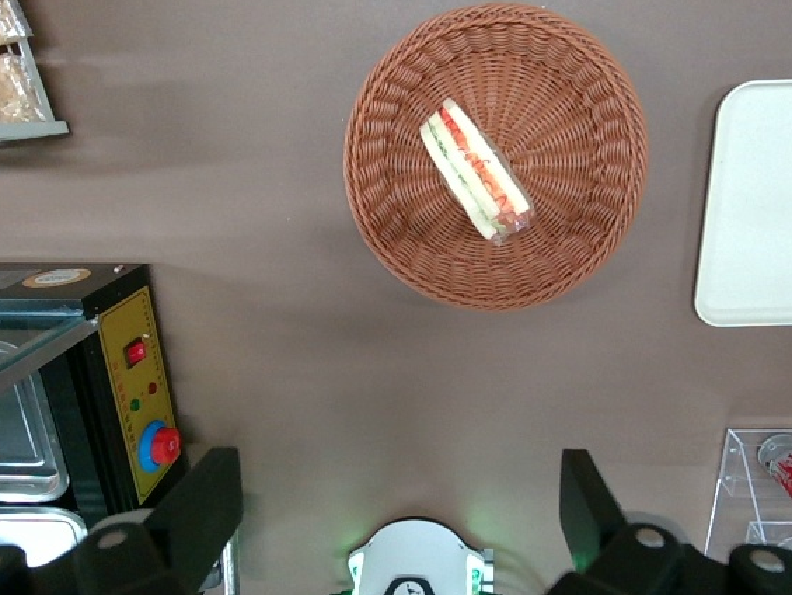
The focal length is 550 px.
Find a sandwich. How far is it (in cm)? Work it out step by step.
Position in the image: (474, 169)
Edge pixels: (448, 188), (498, 154)
Size in pixels = √((498 − 448)² + (188 − 154)²) = 60 px
Physical size ≈ 5.4 cm
Depth = focal length × physical size / size in pixels = 550 × 5.4 / 60 = 49.5 cm
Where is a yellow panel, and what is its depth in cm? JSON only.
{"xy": [119, 386], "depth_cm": 56.9}
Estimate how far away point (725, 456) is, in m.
0.690
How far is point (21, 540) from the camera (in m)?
0.577
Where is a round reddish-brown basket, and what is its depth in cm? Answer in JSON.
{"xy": [400, 235], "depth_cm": 58.2}
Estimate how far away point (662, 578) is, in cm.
9.3
